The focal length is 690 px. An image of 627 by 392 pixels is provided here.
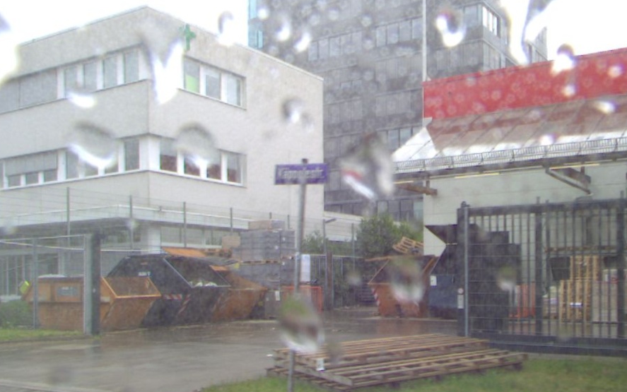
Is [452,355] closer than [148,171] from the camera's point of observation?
Yes

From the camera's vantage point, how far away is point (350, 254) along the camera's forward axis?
117 feet

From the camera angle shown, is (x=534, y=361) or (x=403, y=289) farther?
(x=403, y=289)

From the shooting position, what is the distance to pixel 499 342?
37.2 ft

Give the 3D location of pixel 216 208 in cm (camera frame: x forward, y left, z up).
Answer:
(3262, 442, -59)

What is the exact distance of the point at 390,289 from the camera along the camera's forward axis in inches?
921

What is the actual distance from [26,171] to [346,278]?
53.7 ft

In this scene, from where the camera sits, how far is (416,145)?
2538 centimetres

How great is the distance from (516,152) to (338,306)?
15103 millimetres

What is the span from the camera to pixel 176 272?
2077 cm

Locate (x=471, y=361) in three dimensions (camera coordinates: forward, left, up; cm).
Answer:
(1037, -244, -244)

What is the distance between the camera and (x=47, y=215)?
30.4 meters

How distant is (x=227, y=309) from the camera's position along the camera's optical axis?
22878 mm

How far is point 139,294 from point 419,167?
973 centimetres

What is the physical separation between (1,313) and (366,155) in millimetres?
53289

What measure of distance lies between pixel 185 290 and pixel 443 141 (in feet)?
41.2

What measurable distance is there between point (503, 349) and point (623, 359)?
2.01m

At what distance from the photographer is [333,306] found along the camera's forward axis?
30.3m

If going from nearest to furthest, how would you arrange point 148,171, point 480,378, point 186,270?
1. point 480,378
2. point 186,270
3. point 148,171

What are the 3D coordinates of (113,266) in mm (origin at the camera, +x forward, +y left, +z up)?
(23777, 6699, -2329)

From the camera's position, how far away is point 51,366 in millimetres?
11938

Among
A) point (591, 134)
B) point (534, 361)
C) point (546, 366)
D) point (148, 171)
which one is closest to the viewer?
point (546, 366)

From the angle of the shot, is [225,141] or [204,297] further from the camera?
[225,141]
